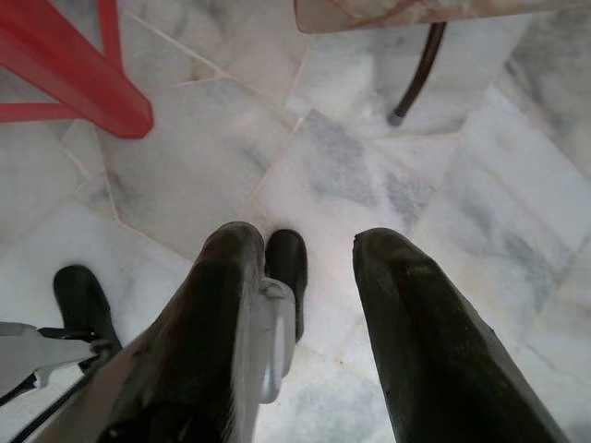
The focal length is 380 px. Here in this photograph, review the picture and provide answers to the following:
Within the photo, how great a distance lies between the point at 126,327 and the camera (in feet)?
2.092

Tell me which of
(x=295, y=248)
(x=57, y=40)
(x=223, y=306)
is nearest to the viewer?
(x=223, y=306)

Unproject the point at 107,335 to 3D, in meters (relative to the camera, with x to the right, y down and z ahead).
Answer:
(-0.299, 0.189, 0.595)

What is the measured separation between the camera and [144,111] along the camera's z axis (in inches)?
23.85

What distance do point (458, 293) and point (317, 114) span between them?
24.47 inches

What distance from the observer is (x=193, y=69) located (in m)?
0.647

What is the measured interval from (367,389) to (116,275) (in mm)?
480

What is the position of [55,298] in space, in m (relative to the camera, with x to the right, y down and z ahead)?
(-0.403, 0.137, 0.629)

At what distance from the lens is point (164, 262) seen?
0.641m

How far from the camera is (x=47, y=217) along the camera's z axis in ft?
2.063

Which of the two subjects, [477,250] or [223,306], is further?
[477,250]

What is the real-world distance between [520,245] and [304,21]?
56.4 cm

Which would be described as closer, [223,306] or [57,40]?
[223,306]

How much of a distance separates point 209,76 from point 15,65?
319 millimetres

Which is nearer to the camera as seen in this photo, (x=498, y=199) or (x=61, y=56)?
(x=61, y=56)

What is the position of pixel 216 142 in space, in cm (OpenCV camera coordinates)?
(-13.5, -13.0, 64.9)

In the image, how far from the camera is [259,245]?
9.3cm

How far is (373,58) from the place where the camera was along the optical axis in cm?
66.3

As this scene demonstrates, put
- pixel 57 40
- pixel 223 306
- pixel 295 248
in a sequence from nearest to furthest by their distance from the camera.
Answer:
pixel 223 306, pixel 57 40, pixel 295 248

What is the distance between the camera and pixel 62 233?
63.0 cm

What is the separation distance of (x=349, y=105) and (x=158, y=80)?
0.335 meters

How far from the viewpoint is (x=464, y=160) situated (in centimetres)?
67.3

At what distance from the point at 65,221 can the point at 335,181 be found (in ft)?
1.531
